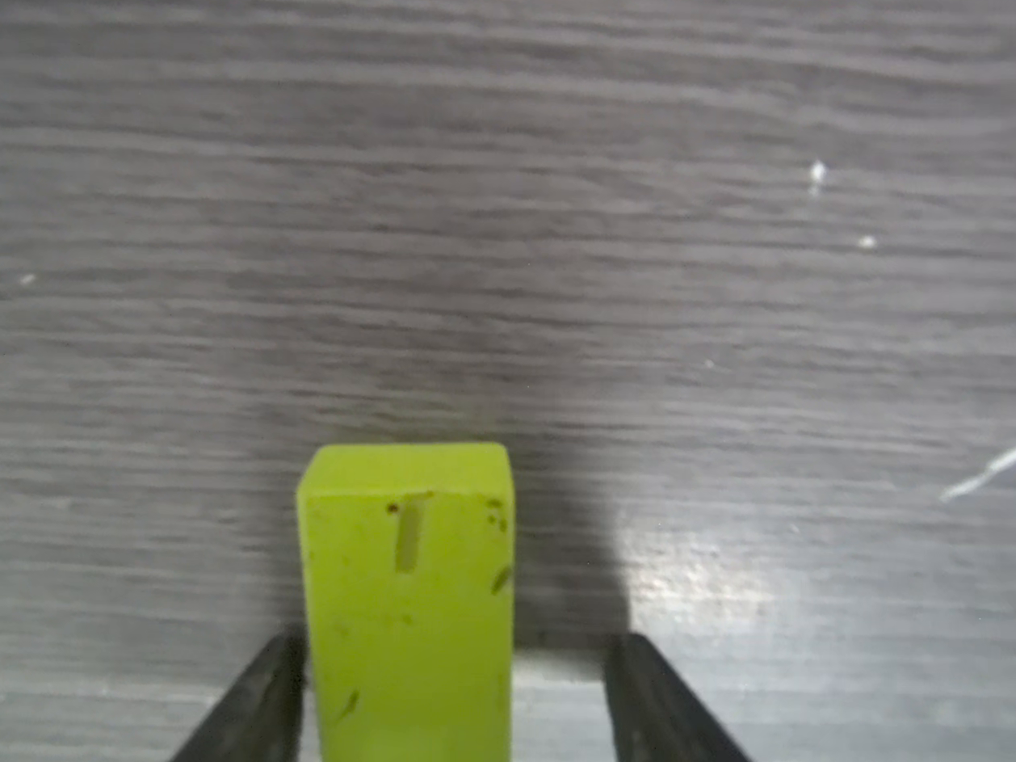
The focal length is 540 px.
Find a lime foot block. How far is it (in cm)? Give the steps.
Location: (402, 511)
Opposite edges: (311, 648), (512, 645)
Span in pixels = sqrt((512 - 311)^2 + (648 - 645)^2) = 201 px
Real span: about 2.9 cm
Depth = focal length * real span / span in pixels = 540 * 2.9 / 201 = 7.8 cm
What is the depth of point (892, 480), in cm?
8.7
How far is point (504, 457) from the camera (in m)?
0.080
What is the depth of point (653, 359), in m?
0.083
